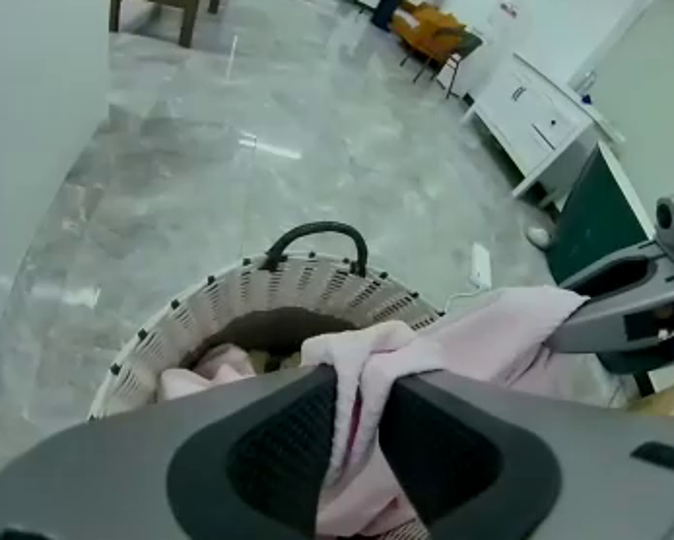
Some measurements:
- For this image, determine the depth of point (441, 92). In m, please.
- ~2.49 m.
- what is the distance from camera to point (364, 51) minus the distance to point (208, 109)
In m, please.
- ~1.23 m.
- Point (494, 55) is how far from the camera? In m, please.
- ~2.30 m.
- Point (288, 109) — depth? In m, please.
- ~1.18 m.
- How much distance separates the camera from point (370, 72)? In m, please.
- ~1.90 m.
